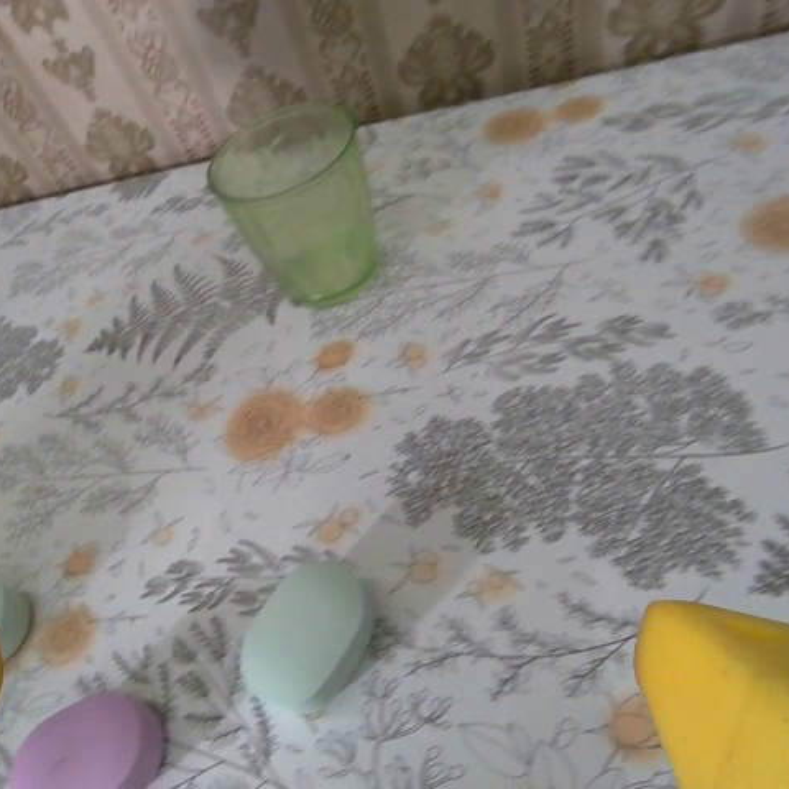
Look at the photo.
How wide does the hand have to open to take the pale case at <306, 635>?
About 4.4 centimetres.
